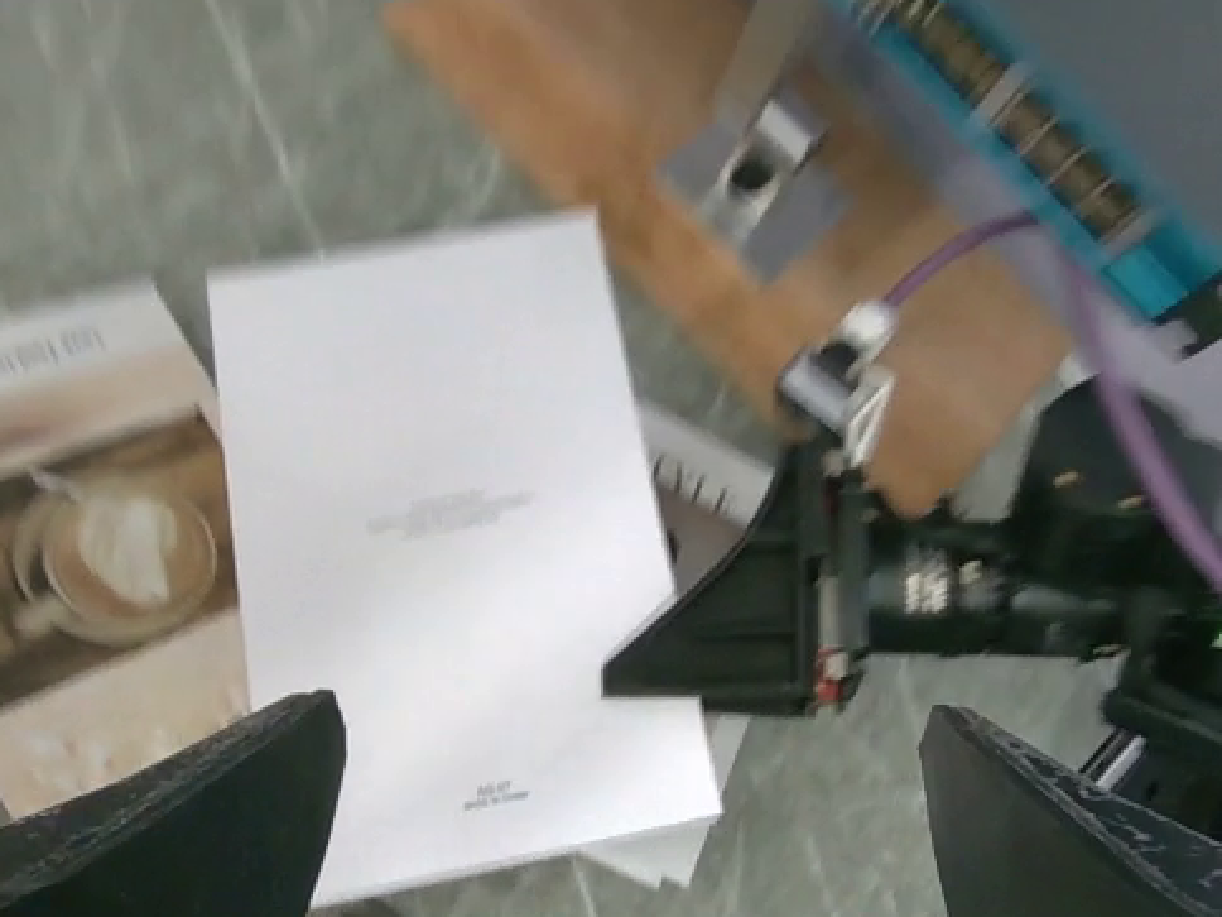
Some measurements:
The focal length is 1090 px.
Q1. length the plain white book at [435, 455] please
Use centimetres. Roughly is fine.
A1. About 27 centimetres

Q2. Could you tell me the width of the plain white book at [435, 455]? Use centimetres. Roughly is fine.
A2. About 17 centimetres

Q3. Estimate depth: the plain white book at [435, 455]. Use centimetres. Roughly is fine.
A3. About 46 centimetres

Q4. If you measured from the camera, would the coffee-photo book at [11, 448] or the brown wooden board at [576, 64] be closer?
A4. The coffee-photo book

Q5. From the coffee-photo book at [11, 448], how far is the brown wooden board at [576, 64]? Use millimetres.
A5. About 405 millimetres

